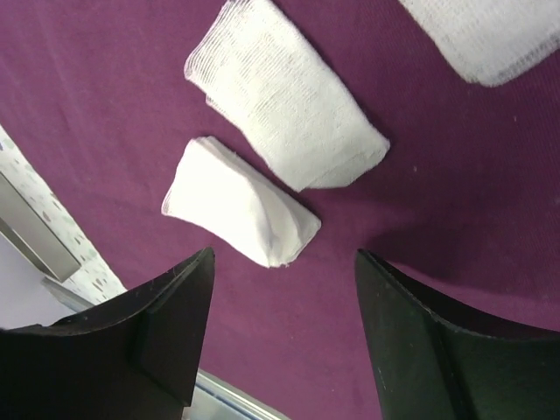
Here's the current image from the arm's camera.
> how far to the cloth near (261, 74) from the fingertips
Around 7.4 centimetres.
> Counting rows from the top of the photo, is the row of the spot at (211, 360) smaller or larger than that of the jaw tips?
Larger.
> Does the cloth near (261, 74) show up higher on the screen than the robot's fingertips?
Yes.
